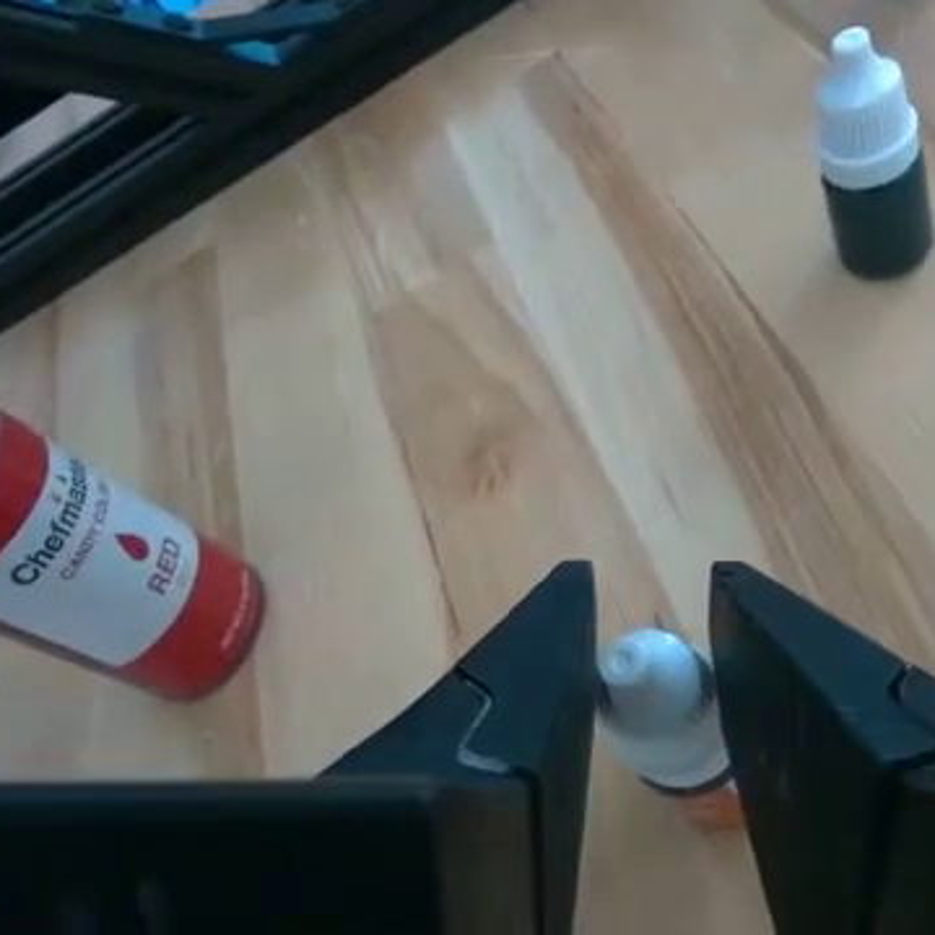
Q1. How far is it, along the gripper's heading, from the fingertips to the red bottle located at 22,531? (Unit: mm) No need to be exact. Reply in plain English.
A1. Along the gripper's pointing direction, the red bottle located at 22,531 lies ahead of the fingertips by 32 millimetres.

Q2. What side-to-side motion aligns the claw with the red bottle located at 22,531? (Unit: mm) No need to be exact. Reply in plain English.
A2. The left-right offset of the red bottle located at 22,531 with respect to the end effector is 105 millimetres to the left.

